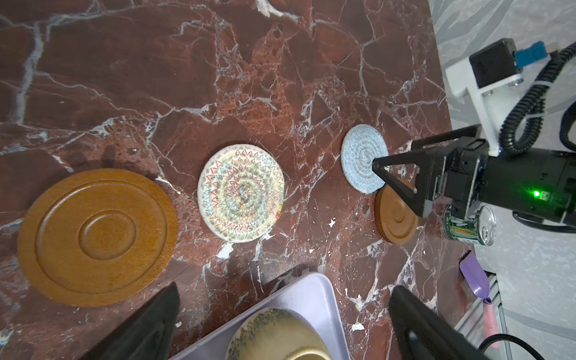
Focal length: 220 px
- Which lies at the greater depth: pixel (334, 120) or pixel (168, 338)?
= pixel (334, 120)
- What's the camera's distance to pixel (536, 59) (meters)? Number only.
= 0.176
- Could you estimate how much farther pixel (458, 317) is from the camera than pixel (206, 205) (meters)? Number only.
= 0.260
- How far off is pixel (133, 0) from whoever took this picture (meters)? Number only.
= 0.209
